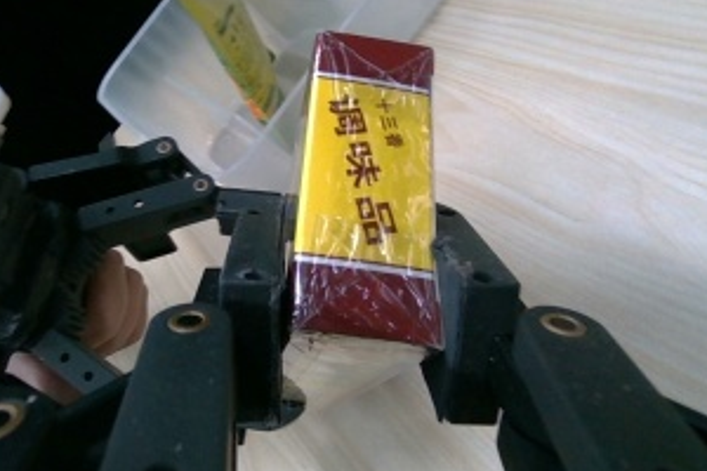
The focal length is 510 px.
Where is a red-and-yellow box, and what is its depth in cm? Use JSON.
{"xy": [366, 281], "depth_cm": 8.0}
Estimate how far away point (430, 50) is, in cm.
10.7
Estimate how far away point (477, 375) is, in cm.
7.5
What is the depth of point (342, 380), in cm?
9.4
